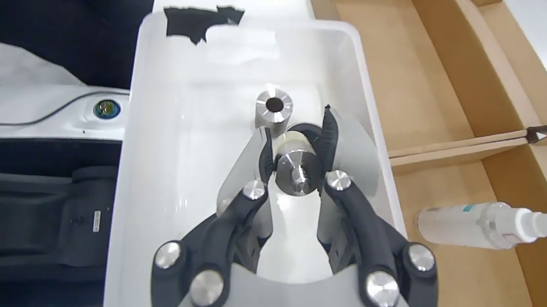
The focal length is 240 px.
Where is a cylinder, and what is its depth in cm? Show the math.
Location: (274, 106)
Edges: (255, 105), (289, 117)
Size in pixels = √((289 - 255)² + (117 - 105)²) = 36 px
Real size ≈ 3.6 cm
Depth = focal length · real size / size in pixels = 240 · 3.6 / 36 = 24.0 cm
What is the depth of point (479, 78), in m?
0.326
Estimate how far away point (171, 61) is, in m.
0.248
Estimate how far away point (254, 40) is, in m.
0.235
